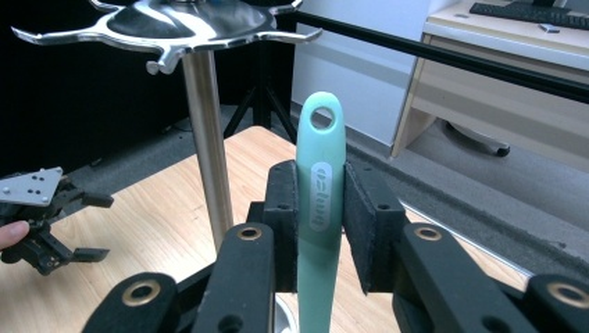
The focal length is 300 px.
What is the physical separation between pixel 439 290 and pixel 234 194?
57.0cm

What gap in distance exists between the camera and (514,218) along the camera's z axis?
1.38 meters

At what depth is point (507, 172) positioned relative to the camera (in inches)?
64.51

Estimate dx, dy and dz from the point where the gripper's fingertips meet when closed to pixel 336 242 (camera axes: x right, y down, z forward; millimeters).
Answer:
(8, 23, 5)

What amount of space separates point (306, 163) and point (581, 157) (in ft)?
4.88

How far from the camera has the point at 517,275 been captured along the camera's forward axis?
482 millimetres

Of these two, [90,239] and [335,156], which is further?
[90,239]

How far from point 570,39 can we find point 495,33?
229 millimetres

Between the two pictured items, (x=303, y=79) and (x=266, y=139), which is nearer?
(x=266, y=139)

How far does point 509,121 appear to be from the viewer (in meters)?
1.23

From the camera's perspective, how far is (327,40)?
63.89 inches

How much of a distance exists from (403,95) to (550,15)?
628mm

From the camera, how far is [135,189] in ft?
1.99

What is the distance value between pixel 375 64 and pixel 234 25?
149.7cm

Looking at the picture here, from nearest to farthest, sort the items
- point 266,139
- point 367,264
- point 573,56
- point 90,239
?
point 367,264
point 90,239
point 266,139
point 573,56

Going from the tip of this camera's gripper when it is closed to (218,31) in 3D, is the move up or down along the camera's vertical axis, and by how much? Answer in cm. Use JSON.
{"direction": "up", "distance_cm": 6.5}

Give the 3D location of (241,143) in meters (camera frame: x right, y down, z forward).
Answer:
(-0.129, -0.055, 0.740)

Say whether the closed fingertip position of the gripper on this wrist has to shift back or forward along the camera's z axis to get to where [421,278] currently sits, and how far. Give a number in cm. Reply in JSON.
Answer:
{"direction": "back", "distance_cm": 5.3}

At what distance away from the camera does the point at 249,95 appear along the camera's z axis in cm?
168.0

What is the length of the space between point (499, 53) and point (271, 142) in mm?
996

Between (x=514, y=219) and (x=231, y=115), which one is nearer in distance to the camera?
(x=514, y=219)

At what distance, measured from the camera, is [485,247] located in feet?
4.13

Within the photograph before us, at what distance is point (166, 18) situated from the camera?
0.429 ft

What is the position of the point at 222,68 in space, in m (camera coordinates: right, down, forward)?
(-0.427, -0.588, 1.817)

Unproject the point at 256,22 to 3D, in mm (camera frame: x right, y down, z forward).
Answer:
(-18, -67, 141)

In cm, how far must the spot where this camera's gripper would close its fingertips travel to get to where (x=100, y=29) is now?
11.3

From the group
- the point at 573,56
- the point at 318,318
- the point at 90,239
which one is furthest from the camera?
the point at 573,56
